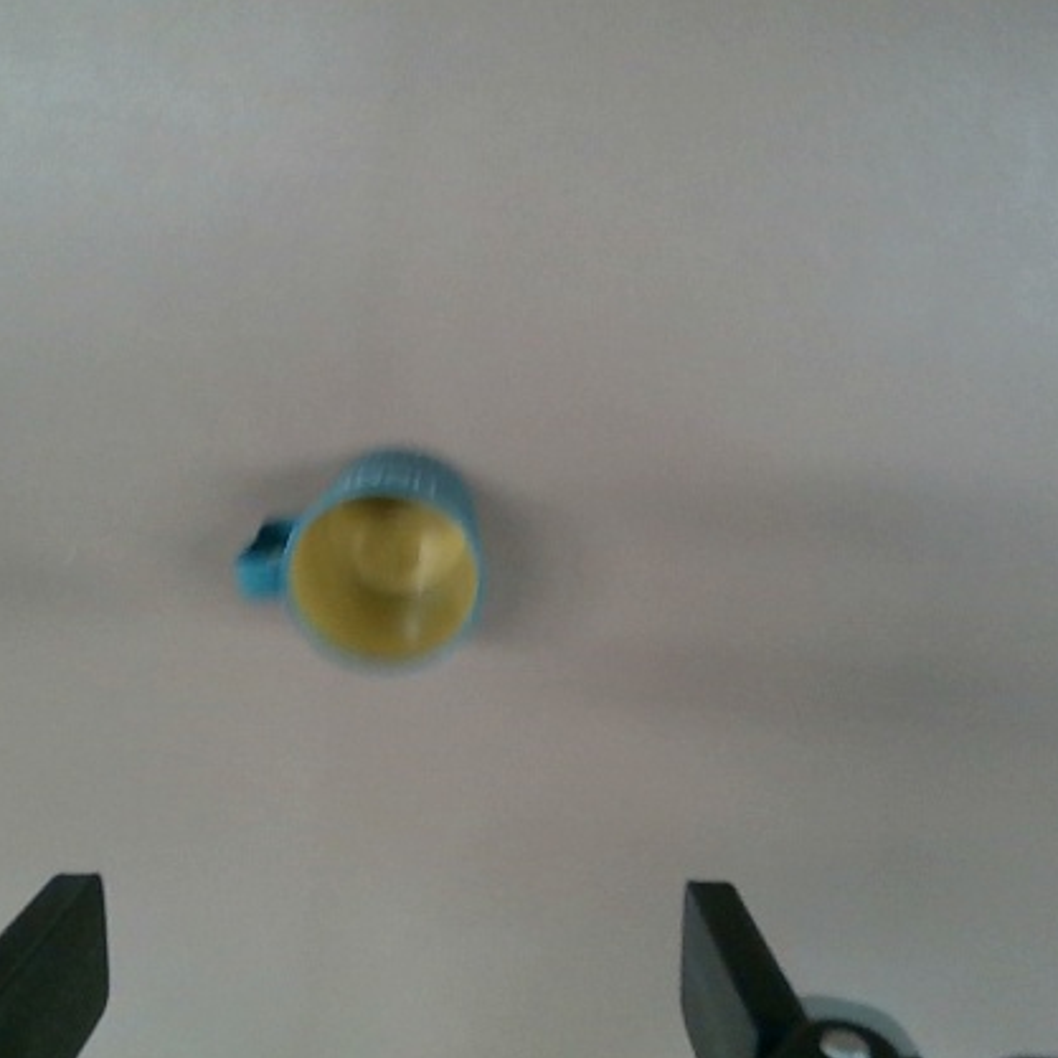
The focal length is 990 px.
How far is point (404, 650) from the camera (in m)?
0.457
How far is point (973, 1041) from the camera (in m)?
0.581
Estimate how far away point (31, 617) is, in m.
0.518
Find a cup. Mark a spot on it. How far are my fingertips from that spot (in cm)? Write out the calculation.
Where the fingertips would meet: pixel (403, 901), depth ≈ 16.4 cm
Cup: pixel (381, 556), depth ≈ 49.9 cm
Forward = object depth - fingertip depth = 49.9 - 16.4 = 33.5 cm
Right of the fingertips ≈ -3.3 cm
Down from the fingertips ≈ -5.3 cm
Distance = √(forward² + right² + down²) = √(33.5² + (-3.3)² + (-5.3)²) = 34.1 cm
